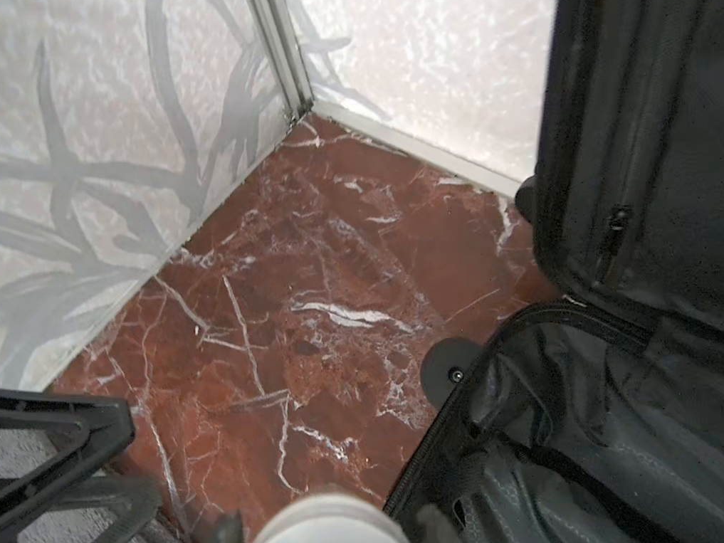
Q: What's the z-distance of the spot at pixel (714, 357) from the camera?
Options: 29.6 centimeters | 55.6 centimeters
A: 29.6 centimeters
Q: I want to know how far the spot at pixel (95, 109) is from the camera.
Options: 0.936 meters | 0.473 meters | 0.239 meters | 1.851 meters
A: 0.473 meters
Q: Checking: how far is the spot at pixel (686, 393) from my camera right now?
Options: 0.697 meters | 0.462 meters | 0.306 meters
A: 0.306 meters
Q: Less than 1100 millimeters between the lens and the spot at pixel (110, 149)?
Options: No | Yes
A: Yes
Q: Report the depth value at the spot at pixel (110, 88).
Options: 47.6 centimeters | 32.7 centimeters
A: 47.6 centimeters
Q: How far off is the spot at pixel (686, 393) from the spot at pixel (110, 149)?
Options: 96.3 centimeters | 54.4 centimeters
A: 54.4 centimeters
